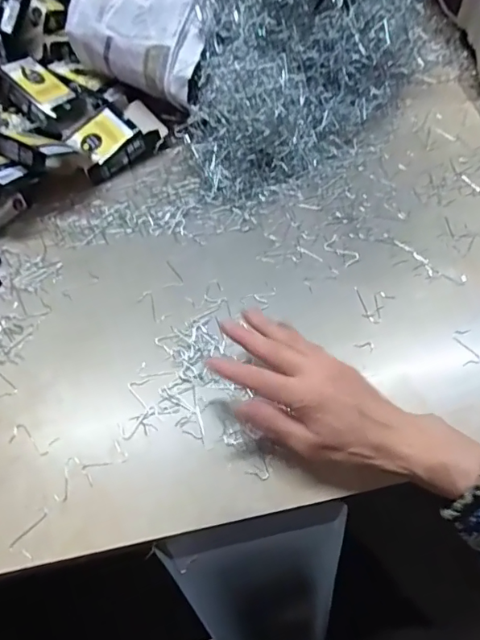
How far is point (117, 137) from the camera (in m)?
0.50
